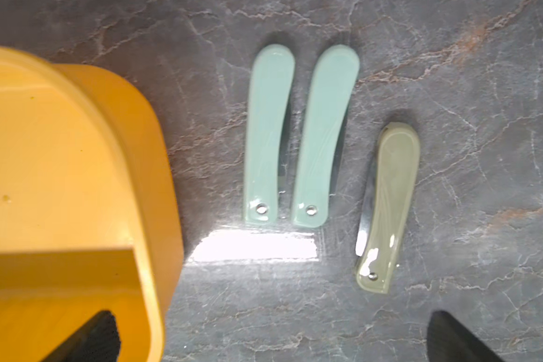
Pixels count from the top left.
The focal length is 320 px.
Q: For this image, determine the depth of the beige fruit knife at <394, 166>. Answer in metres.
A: 0.173 metres
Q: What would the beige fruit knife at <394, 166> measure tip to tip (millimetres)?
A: 100 millimetres
